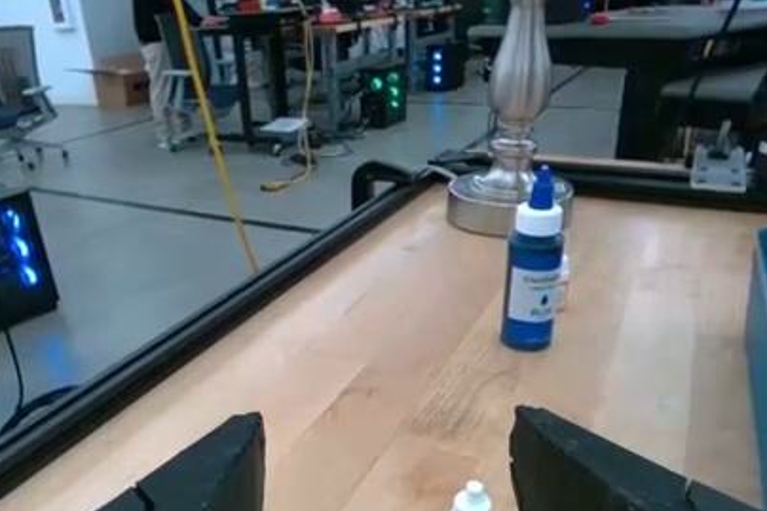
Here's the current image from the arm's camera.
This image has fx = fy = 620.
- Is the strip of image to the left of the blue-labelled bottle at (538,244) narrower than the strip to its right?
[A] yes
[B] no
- B
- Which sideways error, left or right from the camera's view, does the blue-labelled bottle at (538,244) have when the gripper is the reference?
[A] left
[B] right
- B
